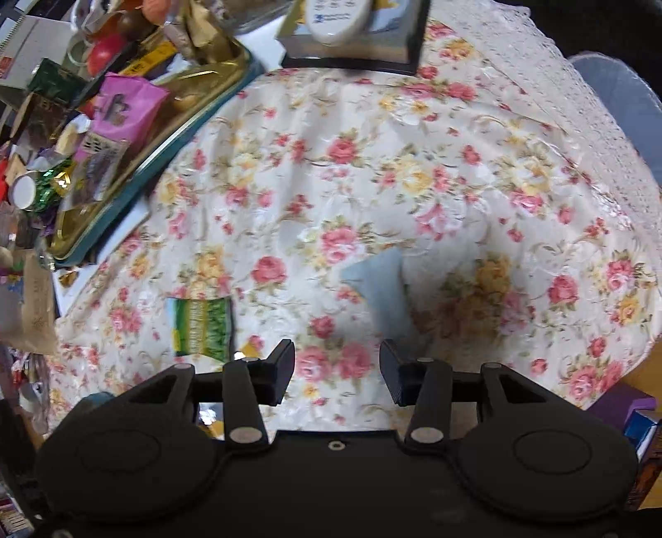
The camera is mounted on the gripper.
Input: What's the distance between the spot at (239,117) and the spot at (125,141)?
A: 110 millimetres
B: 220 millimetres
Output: A
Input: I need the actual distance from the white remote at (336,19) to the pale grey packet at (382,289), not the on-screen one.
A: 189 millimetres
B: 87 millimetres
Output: A
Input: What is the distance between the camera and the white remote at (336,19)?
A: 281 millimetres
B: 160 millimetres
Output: B
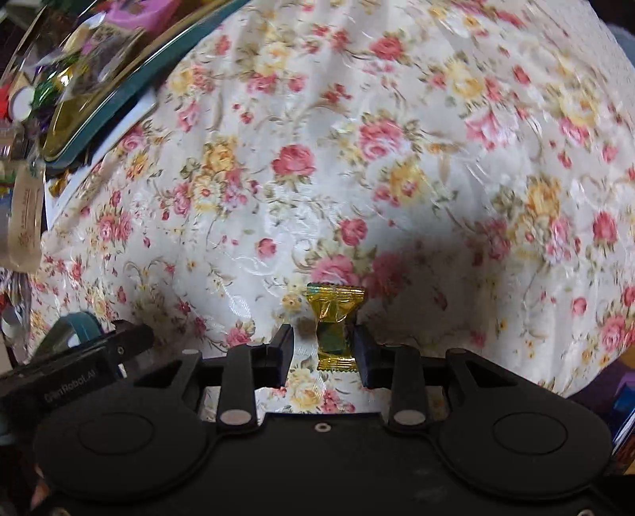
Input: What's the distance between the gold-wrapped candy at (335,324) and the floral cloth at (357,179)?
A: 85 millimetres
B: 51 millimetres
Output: A
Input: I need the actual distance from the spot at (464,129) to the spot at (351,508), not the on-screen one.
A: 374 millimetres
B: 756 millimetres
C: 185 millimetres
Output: C
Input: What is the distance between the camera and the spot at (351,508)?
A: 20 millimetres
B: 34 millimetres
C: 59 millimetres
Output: B
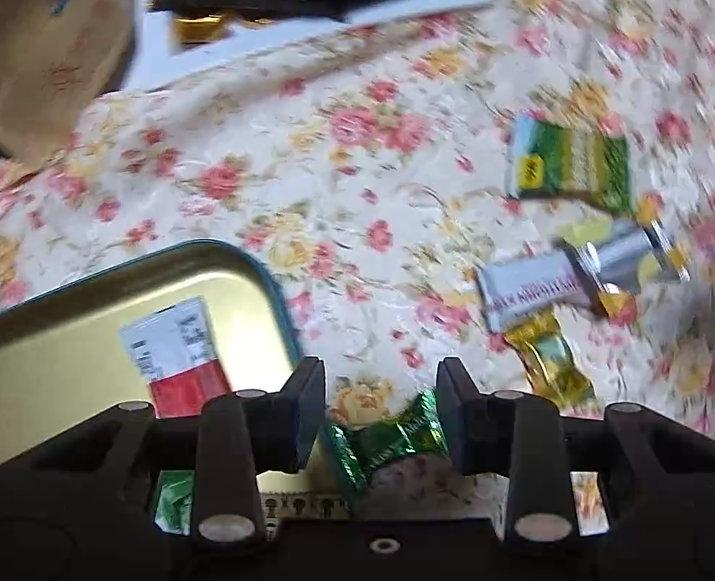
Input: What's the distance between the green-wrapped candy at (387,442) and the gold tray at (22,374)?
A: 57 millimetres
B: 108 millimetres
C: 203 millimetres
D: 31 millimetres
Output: C
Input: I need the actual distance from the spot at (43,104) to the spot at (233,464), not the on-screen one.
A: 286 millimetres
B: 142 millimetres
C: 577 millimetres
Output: A
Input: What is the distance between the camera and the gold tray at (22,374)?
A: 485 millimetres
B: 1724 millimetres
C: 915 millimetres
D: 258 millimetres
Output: D
